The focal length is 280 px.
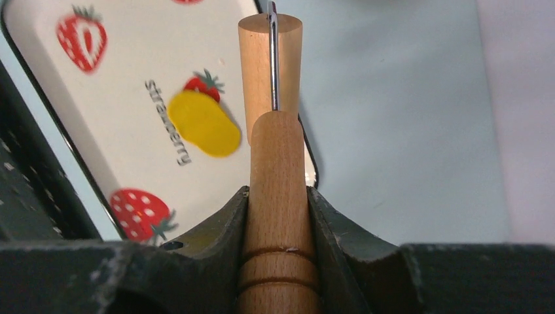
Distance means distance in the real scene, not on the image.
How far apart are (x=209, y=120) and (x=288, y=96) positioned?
0.202 metres

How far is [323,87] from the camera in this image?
0.422m

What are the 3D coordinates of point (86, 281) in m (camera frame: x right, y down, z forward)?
(-0.022, 0.014, 0.032)

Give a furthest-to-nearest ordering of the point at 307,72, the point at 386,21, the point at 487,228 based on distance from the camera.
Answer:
the point at 487,228
the point at 386,21
the point at 307,72

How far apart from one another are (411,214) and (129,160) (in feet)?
1.546

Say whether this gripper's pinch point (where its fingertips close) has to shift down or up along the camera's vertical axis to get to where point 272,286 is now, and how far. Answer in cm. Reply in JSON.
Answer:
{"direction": "down", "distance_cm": 2.4}

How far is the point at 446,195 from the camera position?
542 mm

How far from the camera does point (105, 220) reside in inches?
13.15

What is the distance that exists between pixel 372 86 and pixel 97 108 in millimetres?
388

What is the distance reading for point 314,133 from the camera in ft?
1.394

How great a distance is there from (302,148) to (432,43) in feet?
1.553

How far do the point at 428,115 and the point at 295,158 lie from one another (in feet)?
1.505

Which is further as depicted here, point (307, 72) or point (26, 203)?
point (307, 72)

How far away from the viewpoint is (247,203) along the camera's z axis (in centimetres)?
12.4

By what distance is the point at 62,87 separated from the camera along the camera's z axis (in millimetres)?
305

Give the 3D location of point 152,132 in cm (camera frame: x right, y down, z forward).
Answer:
(-15.6, -3.2, 34.4)

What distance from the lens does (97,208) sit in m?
0.330

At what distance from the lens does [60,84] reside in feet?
0.997

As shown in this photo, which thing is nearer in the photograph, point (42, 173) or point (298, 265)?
point (298, 265)

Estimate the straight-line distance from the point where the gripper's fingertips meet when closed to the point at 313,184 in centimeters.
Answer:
27.6

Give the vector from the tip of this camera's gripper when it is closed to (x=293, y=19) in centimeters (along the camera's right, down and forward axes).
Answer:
(0.9, -10.2, 2.2)

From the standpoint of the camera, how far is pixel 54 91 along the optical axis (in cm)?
30.3

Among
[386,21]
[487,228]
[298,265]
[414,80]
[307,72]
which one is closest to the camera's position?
[298,265]

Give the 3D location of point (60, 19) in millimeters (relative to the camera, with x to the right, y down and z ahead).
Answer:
(-234, -148, 298)

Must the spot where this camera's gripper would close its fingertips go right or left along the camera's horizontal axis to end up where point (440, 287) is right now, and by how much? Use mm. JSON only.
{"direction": "right", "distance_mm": 20}

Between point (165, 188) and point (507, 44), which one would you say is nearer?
point (165, 188)

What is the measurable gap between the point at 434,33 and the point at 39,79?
57.6cm
